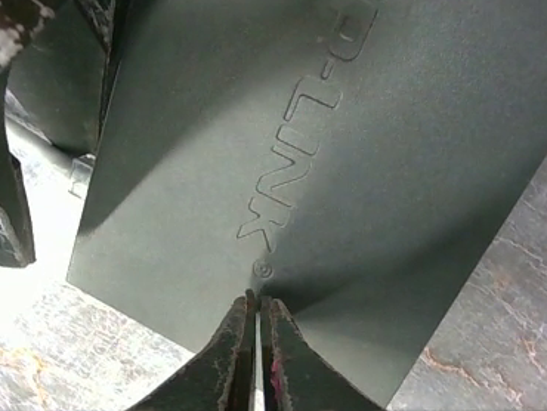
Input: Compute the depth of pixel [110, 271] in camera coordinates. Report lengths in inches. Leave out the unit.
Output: 6.5
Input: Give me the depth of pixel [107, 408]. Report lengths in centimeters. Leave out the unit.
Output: 22.1
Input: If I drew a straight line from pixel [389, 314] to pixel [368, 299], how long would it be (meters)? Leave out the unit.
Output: 0.006
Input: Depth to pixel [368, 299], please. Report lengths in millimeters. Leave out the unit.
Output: 143
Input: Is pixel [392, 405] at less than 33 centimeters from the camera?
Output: Yes
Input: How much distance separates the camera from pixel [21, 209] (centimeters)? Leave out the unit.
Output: 13.2
